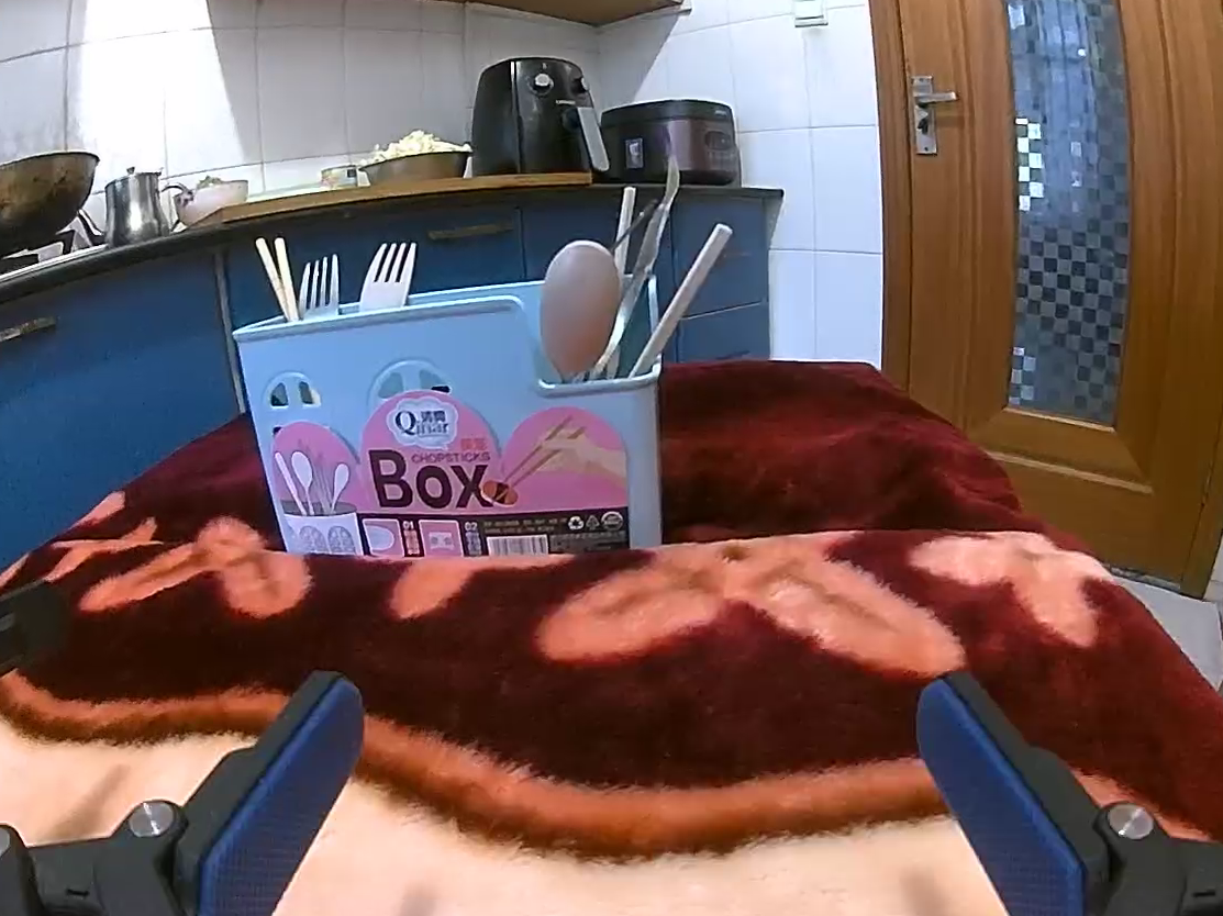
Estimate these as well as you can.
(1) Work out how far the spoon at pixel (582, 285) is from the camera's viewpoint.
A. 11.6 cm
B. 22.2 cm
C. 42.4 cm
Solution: B. 22.2 cm
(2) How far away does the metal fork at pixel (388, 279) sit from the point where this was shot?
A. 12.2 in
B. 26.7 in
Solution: A. 12.2 in
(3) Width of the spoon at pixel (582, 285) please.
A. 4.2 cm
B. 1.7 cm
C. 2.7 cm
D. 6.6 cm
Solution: C. 2.7 cm
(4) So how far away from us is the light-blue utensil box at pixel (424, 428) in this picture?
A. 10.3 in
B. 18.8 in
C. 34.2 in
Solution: A. 10.3 in
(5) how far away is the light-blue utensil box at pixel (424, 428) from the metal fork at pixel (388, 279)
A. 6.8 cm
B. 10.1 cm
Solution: B. 10.1 cm
